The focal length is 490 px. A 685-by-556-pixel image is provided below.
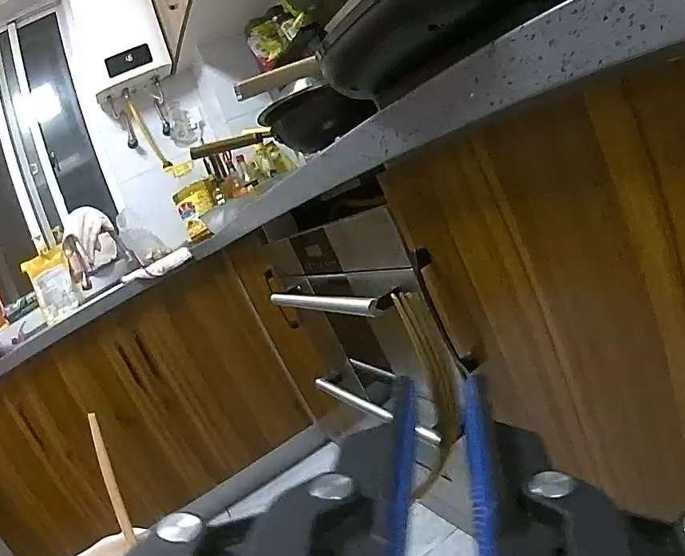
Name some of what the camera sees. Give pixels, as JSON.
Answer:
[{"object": "blurred fork", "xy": [434, 357]}]

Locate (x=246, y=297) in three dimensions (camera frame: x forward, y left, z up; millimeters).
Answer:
(1530, 304, -62)

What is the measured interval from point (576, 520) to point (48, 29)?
263.4 centimetres

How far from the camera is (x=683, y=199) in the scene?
23.2cm

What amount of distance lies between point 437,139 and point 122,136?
6.143ft

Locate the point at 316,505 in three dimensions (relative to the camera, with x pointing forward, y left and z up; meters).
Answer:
(0.076, 0.006, -0.038)

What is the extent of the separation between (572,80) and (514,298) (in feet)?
0.745

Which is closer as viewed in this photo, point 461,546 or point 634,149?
point 634,149

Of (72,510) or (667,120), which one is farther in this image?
(72,510)

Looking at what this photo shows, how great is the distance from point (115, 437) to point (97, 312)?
380 millimetres

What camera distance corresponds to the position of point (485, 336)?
49.3 centimetres

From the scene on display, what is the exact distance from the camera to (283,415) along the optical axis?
1.576 metres

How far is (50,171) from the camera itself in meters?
1.884

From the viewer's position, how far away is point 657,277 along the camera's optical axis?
0.897 feet

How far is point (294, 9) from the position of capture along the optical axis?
140.4 cm

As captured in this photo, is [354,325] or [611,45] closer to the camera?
[611,45]

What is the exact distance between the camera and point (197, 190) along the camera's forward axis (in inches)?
71.26

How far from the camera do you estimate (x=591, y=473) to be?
434 mm
